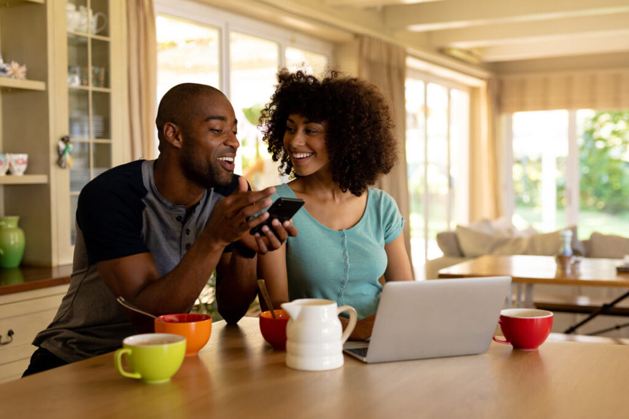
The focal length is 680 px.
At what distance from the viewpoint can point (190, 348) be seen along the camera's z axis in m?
1.30

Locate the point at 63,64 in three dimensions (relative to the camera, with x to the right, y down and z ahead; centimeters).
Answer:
(-117, -68, 316)

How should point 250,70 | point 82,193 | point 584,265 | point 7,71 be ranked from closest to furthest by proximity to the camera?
point 82,193 < point 7,71 < point 584,265 < point 250,70

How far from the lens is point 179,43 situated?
4316mm

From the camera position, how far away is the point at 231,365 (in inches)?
49.4

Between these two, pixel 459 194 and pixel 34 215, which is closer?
pixel 34 215

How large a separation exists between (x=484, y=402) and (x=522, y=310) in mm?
439

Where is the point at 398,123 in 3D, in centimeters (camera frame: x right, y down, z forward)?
(78, -79, 626)

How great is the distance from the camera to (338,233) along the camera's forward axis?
6.41 feet

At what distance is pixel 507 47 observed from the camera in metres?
8.16

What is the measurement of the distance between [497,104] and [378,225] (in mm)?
7599

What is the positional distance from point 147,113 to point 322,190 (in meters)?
1.84

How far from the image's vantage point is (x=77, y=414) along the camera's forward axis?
3.30 feet

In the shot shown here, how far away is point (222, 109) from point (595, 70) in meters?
7.85

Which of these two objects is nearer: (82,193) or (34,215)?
(82,193)

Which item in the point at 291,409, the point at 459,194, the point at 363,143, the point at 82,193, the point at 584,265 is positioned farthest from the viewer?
the point at 459,194

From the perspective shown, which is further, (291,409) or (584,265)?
(584,265)

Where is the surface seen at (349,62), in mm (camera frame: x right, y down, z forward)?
(308, -1277, 5918)

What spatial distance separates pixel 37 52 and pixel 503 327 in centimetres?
259

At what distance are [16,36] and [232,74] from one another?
1.81 meters

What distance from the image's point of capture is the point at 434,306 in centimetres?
127

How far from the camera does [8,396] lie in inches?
43.3

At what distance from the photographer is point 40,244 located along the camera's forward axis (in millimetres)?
3223
